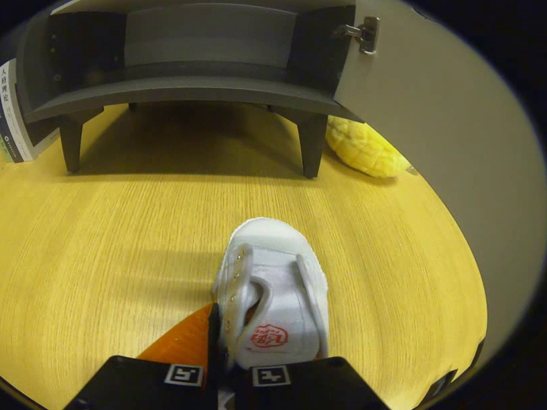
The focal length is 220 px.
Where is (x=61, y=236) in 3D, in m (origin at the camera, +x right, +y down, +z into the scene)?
(-0.217, 0.033, 0.146)

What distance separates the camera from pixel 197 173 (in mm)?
252

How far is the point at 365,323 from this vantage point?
160mm

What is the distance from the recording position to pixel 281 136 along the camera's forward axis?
363 mm

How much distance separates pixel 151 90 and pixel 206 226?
0.154 m

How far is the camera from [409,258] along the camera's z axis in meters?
0.228

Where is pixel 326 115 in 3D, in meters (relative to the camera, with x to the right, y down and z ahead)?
(0.065, -0.117, 0.229)

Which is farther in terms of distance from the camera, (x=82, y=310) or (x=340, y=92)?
(x=340, y=92)

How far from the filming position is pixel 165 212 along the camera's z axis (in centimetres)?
20.1

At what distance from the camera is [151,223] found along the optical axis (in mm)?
187

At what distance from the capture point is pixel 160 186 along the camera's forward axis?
0.225 meters

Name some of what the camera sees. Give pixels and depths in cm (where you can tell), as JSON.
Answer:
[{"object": "wooden tabletop", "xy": [66, 253], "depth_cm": 13.6}, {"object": "small white shoe", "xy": [277, 287]}, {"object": "metal hinge", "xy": [365, 35]}, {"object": "dark shoe cabinet", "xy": [194, 92], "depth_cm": 15.4}]

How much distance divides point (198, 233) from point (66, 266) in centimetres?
14.0

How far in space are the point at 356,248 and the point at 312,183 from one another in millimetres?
111

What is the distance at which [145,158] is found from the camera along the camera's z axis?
0.847ft

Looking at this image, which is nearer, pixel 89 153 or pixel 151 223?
pixel 151 223

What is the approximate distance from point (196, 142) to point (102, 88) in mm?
175

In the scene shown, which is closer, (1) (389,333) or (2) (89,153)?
(1) (389,333)
